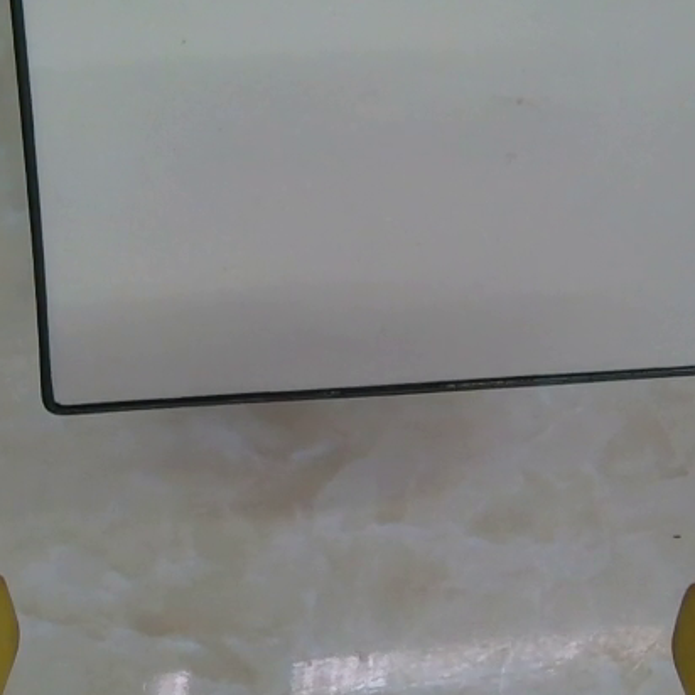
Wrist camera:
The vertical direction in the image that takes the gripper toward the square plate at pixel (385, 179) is up.
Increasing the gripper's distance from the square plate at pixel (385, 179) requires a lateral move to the left.
